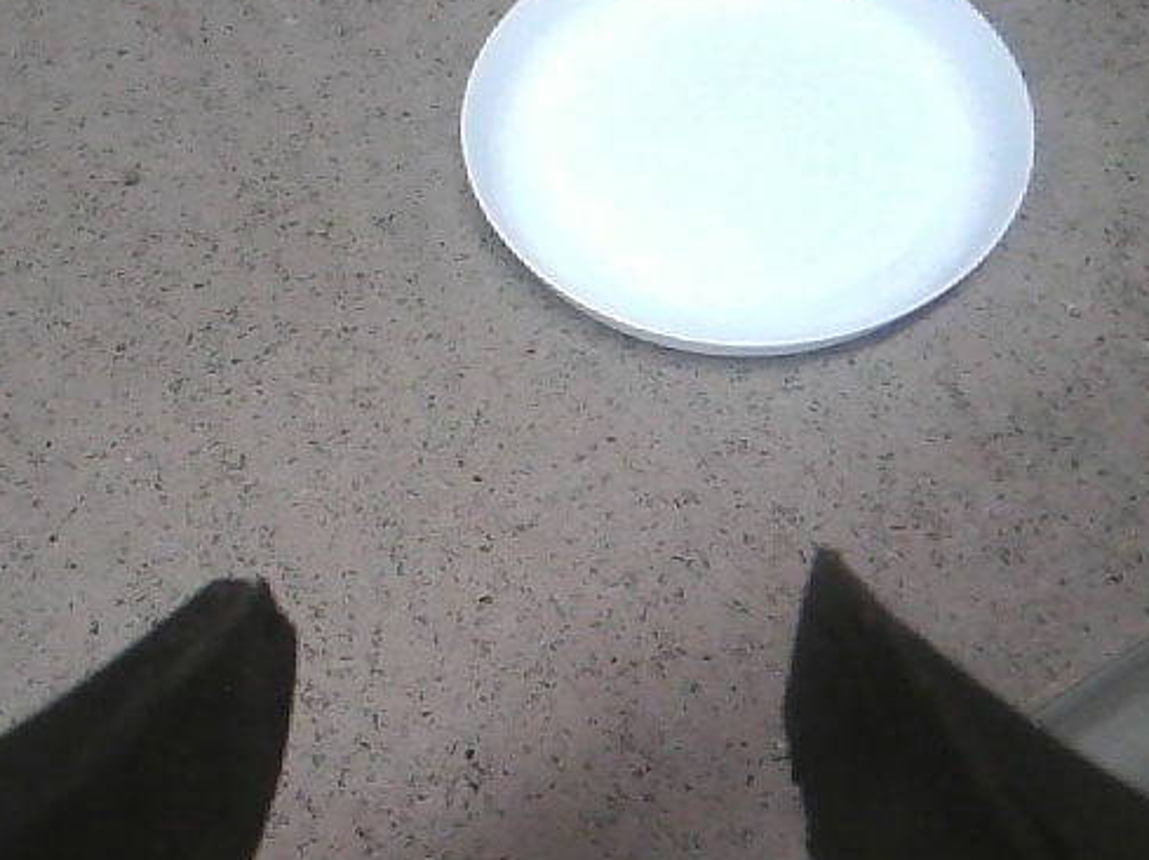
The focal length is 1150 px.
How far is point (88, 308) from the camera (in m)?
0.378
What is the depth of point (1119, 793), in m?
0.079
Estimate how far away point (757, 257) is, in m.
0.367
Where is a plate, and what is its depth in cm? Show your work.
Location: (743, 135)
Opposite edges: (461, 138), (1032, 138)
Span in pixels = 1032 - 461 = 571 px
Physical span ≈ 18.2 cm
Depth = focal length × physical span / span in pixels = 1150 × 18.2 / 571 = 36.7 cm
